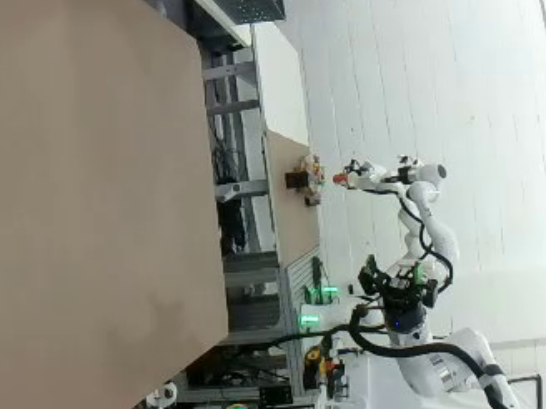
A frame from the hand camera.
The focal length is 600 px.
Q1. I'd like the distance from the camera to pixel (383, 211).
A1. roughly 4.25 metres

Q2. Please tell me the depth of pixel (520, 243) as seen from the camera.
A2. roughly 4.07 metres

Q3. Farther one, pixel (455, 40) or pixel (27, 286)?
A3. pixel (455, 40)

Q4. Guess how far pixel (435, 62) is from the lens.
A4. roughly 4.16 metres

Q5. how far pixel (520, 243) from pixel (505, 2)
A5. roughly 1.77 metres

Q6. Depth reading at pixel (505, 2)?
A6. roughly 4.04 metres

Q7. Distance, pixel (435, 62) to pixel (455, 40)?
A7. roughly 0.22 metres

